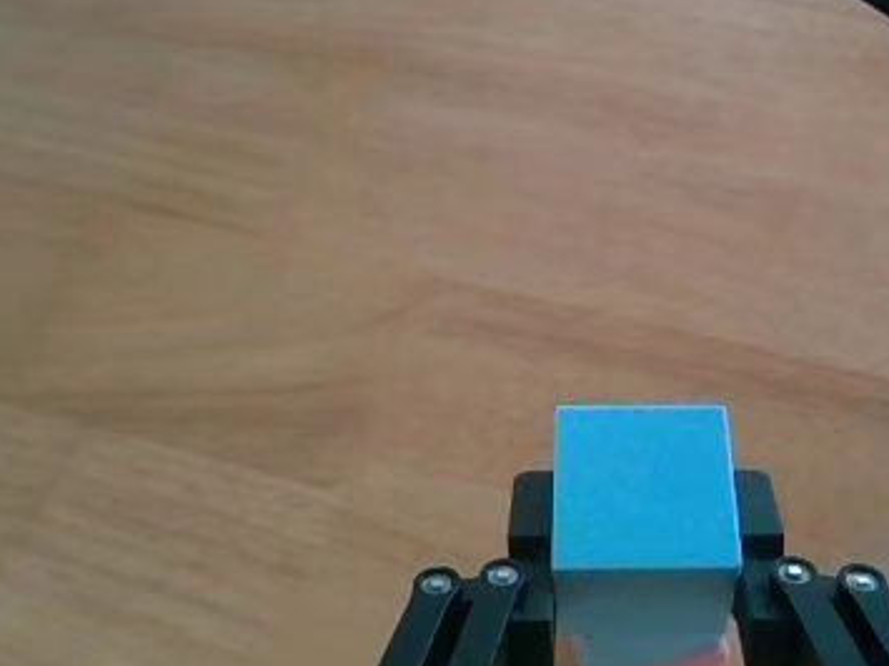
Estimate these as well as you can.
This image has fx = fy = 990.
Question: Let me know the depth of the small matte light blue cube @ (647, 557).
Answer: Around 15.4 centimeters

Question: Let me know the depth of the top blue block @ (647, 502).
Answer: Around 16.0 centimeters

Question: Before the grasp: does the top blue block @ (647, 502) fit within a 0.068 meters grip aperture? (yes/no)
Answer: Yes

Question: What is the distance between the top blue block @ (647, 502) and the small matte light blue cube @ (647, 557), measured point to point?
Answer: Around 1.0 centimeters

